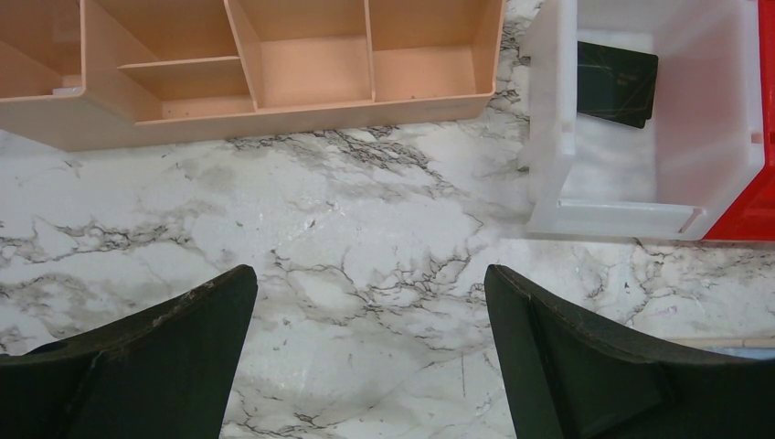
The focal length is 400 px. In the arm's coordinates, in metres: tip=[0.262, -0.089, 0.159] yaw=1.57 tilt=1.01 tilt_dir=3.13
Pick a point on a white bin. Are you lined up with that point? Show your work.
White bin: at (650, 182)
Where the gripper would land if it went straight down: (376, 277)
Error right in the picture: about 0.211 m
Error up in the picture: about 0.071 m
Picture right, in the arm's axes = (cos(yaw), sin(yaw)) = (cos(1.57), sin(1.57)) = (0.001, 1.000)
Picture up, in the arm's axes = (-sin(yaw), cos(yaw)) = (-1.000, 0.001)
Move = error right * picture right + error up * picture up = 0.211 * (0.001, 1.000) + 0.071 * (-1.000, 0.001) = (-0.071, 0.211) m
Target = tip + move = (0.262, -0.089) + (-0.071, 0.211) = (0.191, 0.122) m
Length of the move = sqrt((-0.071)^2 + 0.211^2) = 0.223 m
Lined up (within 0.02 m)? 0.223 >= 0.02, so no
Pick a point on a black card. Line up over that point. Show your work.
Black card: at (617, 70)
Where the gripper would land if it went straight down: (376, 277)
Error right in the picture: about 0.188 m
Error up in the picture: about 0.158 m
Picture right, in the arm's axes = (cos(yaw), sin(yaw)) = (cos(1.57), sin(1.57)) = (0.001, 1.000)
Picture up, in the arm's axes = (-sin(yaw), cos(yaw)) = (-1.000, 0.001)
Move = error right * picture right + error up * picture up = 0.188 * (0.001, 1.000) + 0.158 * (-1.000, 0.001) = (-0.158, 0.188) m
Target = tip + move = (0.262, -0.089) + (-0.158, 0.188) = (0.104, 0.099) m
Length of the move = sqrt((-0.158)^2 + 0.188^2) = 0.246 m
Already lined up (within 0.02 m)? 0.246 >= 0.02, so no
